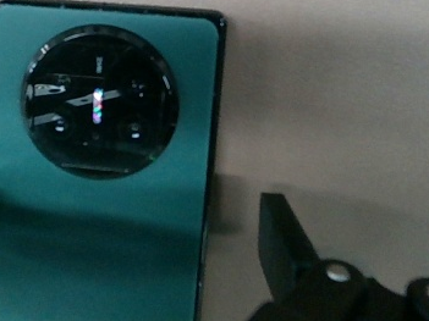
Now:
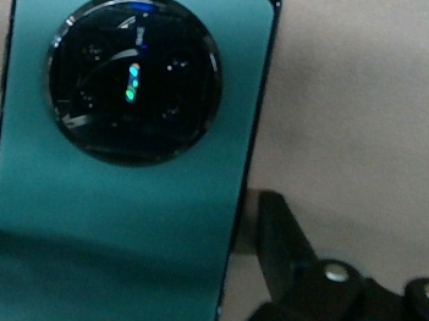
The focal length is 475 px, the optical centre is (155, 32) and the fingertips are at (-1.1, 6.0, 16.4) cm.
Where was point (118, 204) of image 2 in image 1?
[97, 208]
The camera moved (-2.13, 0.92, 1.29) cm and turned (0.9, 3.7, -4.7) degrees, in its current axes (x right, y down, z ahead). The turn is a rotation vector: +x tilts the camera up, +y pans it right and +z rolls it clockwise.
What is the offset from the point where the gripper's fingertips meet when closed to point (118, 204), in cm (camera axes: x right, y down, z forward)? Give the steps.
Same point in image 1: (97, 208)
Lens distortion: small
With the camera's turn undone = (97, 208) rotated by (-0.9, -3.7, 4.7) degrees = (50, 212)
Parallax in x = 50 - 118 = -68 px
Pixels from centre = 50 - 155 = -105 px
Depth = (focal length * move right - pixels from centre * move ahead) / parallax = (475 * (-2.13) - (-105) * 1.29) / (-68) = (-1011.75 - (-135.45)) / (-68) = -876.3 / (-68) = 12.9 cm
Right of the camera = (x - centre x) * depth / focal length = (118 - 155) * 12.9 / 475 = -1.0 cm
Down from the camera = (y - centre y) * depth / focal length = (204 - 32) * 12.9 / 475 = 4.7 cm
Offset = (right, down, depth) - fingertips = (-1.0, 4.7, 12.9) - (-1.1, 6.0, 16.4) = (0.1, -1.3, -3.5) cm
Would closing now pinch that exact spot? maybe
